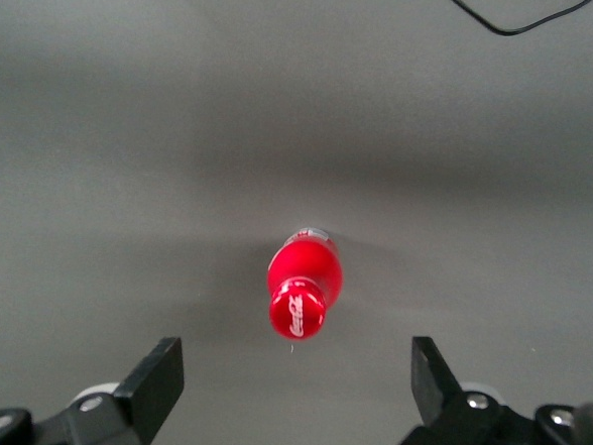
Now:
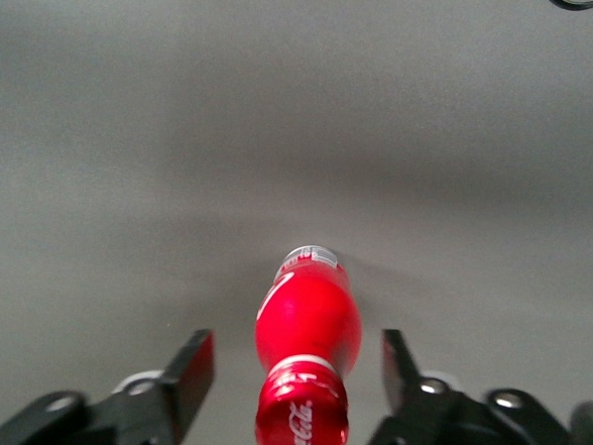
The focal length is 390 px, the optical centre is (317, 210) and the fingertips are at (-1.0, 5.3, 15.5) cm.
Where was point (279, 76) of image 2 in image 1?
[279, 96]
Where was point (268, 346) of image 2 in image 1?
[276, 276]
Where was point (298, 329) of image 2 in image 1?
[295, 265]
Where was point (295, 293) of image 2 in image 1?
[294, 250]
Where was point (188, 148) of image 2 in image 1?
[209, 155]
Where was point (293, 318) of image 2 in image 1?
[292, 261]
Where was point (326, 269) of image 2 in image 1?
[318, 240]
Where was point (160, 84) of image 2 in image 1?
[187, 106]
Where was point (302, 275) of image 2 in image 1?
[299, 241]
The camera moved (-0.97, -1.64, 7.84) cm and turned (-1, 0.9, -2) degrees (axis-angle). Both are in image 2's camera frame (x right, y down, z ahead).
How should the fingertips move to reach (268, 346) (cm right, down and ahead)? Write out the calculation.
Match in image 1: (276, 276)
Lens distortion: small
Corrected for the turn = (276, 276) rotated by (1, -0.9, 2) degrees = (268, 268)
Shift in y = 268 − 346 = -78 px
Pixels from centre = 268 − 210 = 58 px
Depth = (focal length × move down − pixels from centre × move ahead) ÷ shift = (390 × (-1.64) − 58 × 7.84) ÷ (-78) = (-639.6 − 454.72) ÷ (-78) = -1094.32 ÷ (-78) = 14.0 cm
Right of the camera = (x − centre x) × depth ÷ focal length = (268 − 317) × 14.0 ÷ 390 = -1.8 cm
Down from the camera = (y − centre y) × depth ÷ focal length = (346 − 210) × 14.0 ÷ 390 = 4.9 cm
Offset = (right, down, depth) − fingertips = (-1.8, 4.9, 14.0) − (-1.0, 5.3, 15.5) = (-0.8, -0.4, -1.5) cm
Is that point where the fingertips would close? yes
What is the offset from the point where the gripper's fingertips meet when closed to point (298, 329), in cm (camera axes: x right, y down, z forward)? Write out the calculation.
Match in image 1: (295, 265)
Lens distortion: small
Corrected for the turn = (295, 265) rotated by (1, -0.9, 2) degrees = (287, 257)
Shift in y = 257 − 329 = -72 px
Pixels from centre = 257 − 210 = 47 px
Depth = (focal length × move down − pixels from centre × move ahead) ÷ shift = (390 × (-1.64) − 47 × 7.84) ÷ (-72) = (-639.6 − 368.48) ÷ (-72) = -1008.08 ÷ (-72) = 14.0 cm
Right of the camera = (x − centre x) × depth ÷ focal length = (298 − 317) × 14.0 ÷ 390 = -0.7 cm
Down from the camera = (y − centre y) × depth ÷ focal length = (329 − 210) × 14.0 ÷ 390 = 4.3 cm
Offset = (right, down, depth) − fingertips = (-0.7, 4.3, 14.0) − (-1.0, 5.3, 15.5) = (0.3, -1.0, -1.5) cm
Is that point where the fingertips would close? maybe
